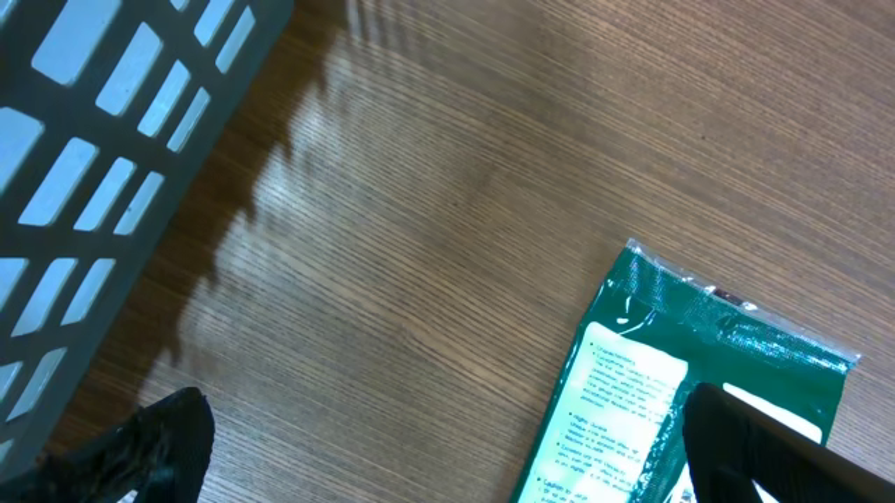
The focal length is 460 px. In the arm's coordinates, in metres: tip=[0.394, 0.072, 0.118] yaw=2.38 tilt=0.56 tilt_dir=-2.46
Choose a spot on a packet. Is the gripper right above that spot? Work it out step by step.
Packet: pixel (673, 336)
Where the gripper would land: (426, 347)
Error right in the image ~ 0.125 m
Error up in the image ~ 0.006 m
Image right, in the arm's axes = (cos(yaw), sin(yaw)) = (cos(2.38), sin(2.38)) = (-0.724, 0.690)
Image up, in the arm's axes = (-sin(yaw), cos(yaw)) = (-0.690, -0.724)
Move = error right * image right + error up * image up = 0.125 * (-0.724, 0.690) + 0.006 * (-0.690, -0.724) = (-0.095, 0.082) m
Goal = tip + move = (0.394, 0.072) + (-0.095, 0.082) = (0.299, 0.154) m
Distance to move = sqrt((-0.095)**2 + 0.082**2) = 0.125 m
Lined up (within 0.02 m)? 0.125 >= 0.02, so no
